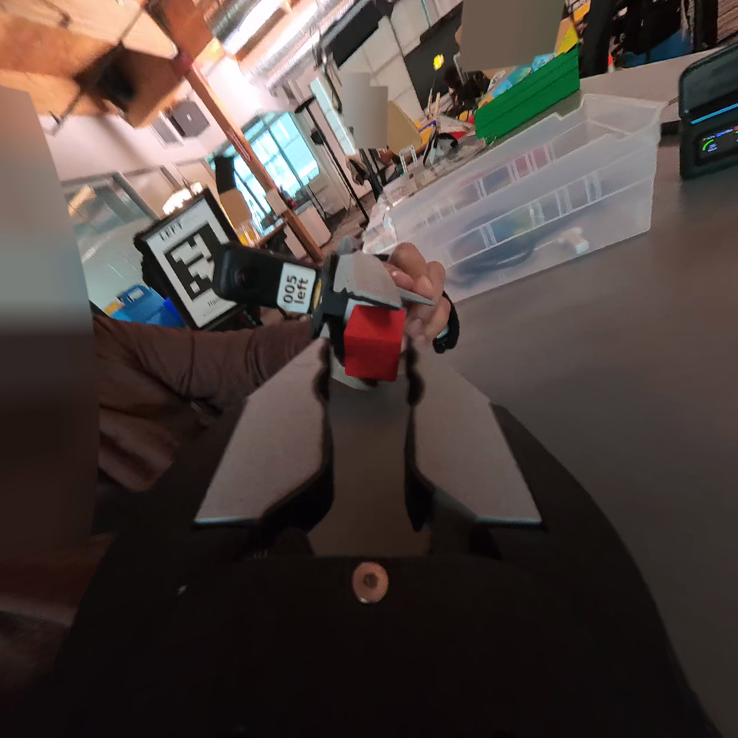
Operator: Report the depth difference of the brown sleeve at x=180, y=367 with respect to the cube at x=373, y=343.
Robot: 30.6 cm
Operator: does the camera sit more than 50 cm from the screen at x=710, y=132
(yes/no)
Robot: No
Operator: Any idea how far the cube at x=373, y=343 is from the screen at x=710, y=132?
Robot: 41.3 cm
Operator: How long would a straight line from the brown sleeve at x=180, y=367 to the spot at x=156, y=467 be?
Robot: 13.7 cm
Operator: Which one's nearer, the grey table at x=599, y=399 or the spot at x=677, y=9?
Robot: The grey table at x=599, y=399
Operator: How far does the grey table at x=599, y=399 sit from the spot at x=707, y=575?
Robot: 10.1 cm
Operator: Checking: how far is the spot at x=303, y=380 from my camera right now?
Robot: 10.4 cm
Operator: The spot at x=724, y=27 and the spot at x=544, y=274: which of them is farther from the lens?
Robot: The spot at x=724, y=27
